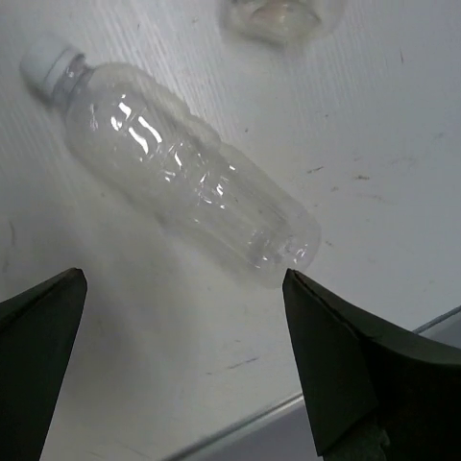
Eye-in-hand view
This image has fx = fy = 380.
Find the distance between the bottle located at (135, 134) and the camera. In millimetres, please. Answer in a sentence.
Looking through the camera, the bottle located at (135, 134) is about 261 mm away.
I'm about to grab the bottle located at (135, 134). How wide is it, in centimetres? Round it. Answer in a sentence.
The bottle located at (135, 134) is roughly 8 cm across.
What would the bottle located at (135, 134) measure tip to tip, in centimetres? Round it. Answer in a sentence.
The actual length of the bottle located at (135, 134) is close to 26 cm.
